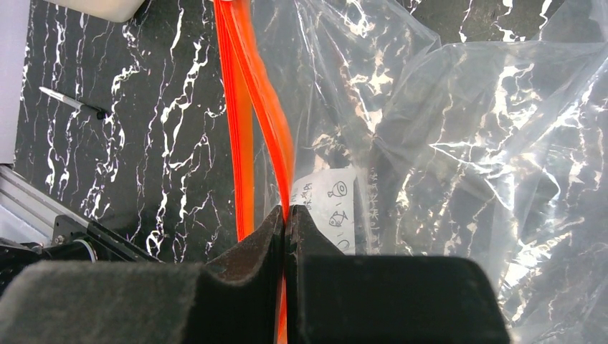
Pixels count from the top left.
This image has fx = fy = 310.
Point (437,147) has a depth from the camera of 259 millimeters.
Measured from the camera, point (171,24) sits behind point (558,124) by 156 millimeters.
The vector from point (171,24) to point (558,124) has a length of 410 millimeters.
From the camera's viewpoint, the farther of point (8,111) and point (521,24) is point (8,111).
